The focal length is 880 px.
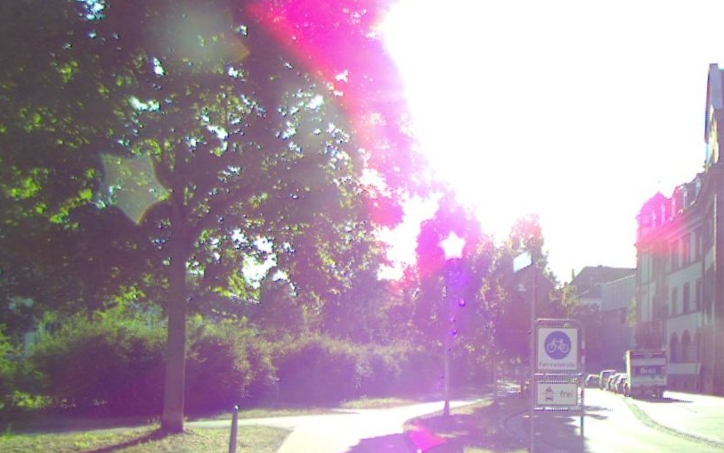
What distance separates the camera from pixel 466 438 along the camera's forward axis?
1615 cm

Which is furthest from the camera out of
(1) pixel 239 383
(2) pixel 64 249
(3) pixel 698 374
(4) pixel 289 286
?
(3) pixel 698 374

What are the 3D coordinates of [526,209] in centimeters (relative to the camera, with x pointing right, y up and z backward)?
(902, 88, -4766)

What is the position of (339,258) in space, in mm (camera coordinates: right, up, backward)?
(-450, -675, -19039)

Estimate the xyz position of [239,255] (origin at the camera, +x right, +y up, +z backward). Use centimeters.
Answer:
(-262, -65, -1953)

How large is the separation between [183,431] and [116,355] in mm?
8212

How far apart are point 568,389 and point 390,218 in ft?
24.8

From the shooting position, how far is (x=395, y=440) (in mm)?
15237

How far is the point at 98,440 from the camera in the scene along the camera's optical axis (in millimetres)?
13501

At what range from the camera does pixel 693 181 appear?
241ft

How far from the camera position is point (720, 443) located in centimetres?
1659

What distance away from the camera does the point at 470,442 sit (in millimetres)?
15138

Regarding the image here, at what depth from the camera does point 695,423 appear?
22416 millimetres

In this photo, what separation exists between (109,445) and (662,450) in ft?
31.1

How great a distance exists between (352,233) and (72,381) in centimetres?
855

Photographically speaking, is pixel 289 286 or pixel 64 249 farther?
pixel 289 286

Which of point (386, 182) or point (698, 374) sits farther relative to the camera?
point (698, 374)

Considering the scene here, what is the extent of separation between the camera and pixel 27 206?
15.4 m

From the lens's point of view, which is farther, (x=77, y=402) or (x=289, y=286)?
(x=77, y=402)

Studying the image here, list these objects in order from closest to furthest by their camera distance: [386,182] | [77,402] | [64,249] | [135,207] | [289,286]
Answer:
[135,207]
[64,249]
[386,182]
[289,286]
[77,402]

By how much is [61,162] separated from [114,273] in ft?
14.2

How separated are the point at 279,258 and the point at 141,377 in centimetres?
672

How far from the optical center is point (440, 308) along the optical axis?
25.7 meters
